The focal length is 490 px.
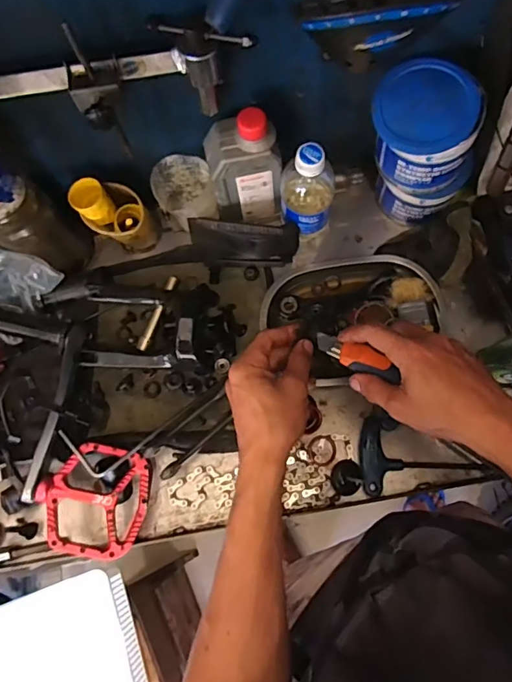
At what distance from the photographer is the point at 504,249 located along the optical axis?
1.825 ft

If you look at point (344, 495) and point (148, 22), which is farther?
point (344, 495)

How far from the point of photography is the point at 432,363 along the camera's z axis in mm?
397

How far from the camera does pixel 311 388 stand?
59.8cm

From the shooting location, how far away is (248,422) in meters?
0.43

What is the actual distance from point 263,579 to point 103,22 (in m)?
0.47

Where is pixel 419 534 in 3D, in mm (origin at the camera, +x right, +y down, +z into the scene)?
(166, 196, 495)

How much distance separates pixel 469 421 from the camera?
37.9cm

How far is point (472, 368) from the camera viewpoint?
15.90 inches

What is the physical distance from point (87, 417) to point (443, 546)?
16.45 inches

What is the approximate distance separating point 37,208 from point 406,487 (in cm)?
50.7

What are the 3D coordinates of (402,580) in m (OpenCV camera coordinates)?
(0.123, 0.200, 0.410)

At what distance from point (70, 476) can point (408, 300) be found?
447 millimetres

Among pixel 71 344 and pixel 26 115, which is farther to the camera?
pixel 71 344

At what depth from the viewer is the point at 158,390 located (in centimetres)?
60.7

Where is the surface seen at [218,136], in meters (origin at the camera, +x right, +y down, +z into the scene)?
(-0.039, -0.216, 0.508)

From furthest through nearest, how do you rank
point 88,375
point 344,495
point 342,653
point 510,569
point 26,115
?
1. point 88,375
2. point 344,495
3. point 26,115
4. point 510,569
5. point 342,653

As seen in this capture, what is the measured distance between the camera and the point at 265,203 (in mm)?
604

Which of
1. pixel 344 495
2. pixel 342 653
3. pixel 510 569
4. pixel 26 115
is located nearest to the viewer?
pixel 342 653

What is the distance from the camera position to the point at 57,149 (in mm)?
540

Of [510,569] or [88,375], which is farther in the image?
[88,375]

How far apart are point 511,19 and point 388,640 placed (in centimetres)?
52.4

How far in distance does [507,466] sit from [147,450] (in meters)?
0.37
